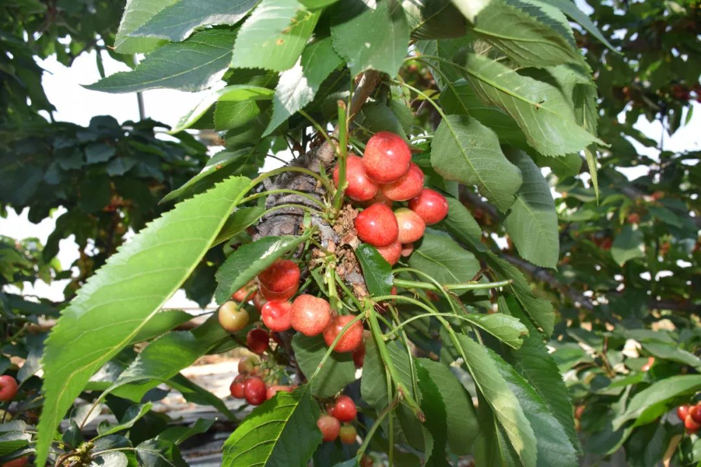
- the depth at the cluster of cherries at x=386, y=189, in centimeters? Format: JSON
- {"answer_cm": 40.7}
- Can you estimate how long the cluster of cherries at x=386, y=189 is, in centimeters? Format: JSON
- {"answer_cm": 5.9}
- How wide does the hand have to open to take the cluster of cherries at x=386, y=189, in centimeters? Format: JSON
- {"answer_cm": 4.2}
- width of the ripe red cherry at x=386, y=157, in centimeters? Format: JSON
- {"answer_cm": 2.2}
